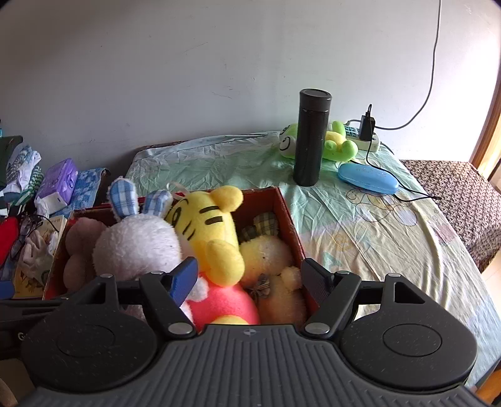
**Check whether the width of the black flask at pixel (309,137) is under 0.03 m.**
nope

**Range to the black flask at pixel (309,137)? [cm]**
42 cm

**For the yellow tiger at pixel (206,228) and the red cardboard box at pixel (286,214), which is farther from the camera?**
the red cardboard box

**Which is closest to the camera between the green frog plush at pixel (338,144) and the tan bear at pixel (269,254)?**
the tan bear

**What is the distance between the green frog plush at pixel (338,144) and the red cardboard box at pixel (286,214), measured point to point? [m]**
0.35 m

